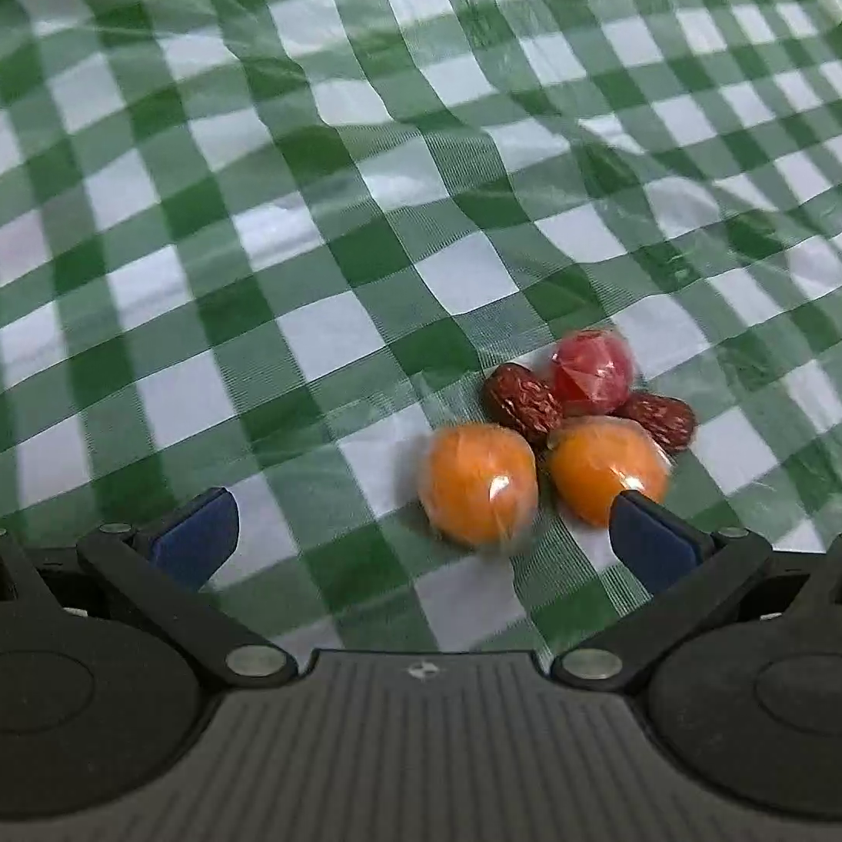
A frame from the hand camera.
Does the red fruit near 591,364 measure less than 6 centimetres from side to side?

yes

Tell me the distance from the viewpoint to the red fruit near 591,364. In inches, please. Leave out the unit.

7.8

